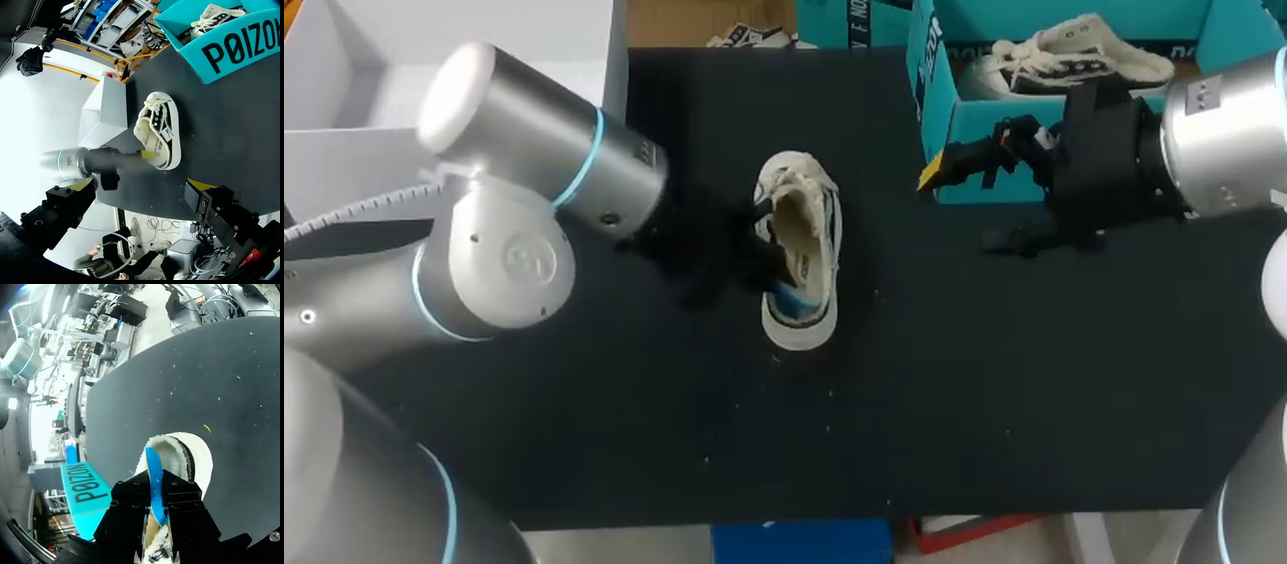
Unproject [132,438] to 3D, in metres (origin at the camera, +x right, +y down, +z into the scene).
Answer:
(-0.015, 0.030, 0.249)

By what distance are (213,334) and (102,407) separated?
37.0 cm

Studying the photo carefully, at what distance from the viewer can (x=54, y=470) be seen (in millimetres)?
1359

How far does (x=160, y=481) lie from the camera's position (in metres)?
0.09

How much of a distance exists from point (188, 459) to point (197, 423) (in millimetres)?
60

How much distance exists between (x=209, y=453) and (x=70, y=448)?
4.885 ft

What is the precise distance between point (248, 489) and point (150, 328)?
1.88 m

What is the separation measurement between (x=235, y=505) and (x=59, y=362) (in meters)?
3.82

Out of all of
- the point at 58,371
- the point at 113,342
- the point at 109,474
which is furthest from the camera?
the point at 58,371

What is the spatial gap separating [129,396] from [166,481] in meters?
0.21

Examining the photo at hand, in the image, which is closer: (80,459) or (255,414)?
(255,414)

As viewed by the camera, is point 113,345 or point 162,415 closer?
point 162,415

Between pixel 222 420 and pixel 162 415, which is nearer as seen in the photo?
pixel 222 420

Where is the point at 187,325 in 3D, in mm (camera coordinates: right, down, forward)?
(297, -688, 597)

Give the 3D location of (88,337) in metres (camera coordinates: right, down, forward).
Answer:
(-0.890, -1.395, 1.511)

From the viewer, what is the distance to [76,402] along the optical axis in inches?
43.74

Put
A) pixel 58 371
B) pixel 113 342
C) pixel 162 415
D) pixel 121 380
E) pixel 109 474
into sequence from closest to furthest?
pixel 162 415
pixel 121 380
pixel 109 474
pixel 113 342
pixel 58 371

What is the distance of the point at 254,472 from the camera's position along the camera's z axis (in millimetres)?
78

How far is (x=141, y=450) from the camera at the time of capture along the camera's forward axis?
225 millimetres

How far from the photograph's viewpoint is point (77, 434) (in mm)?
1149

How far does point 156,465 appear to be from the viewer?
97 mm

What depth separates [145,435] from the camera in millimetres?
218

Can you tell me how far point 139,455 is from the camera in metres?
0.23
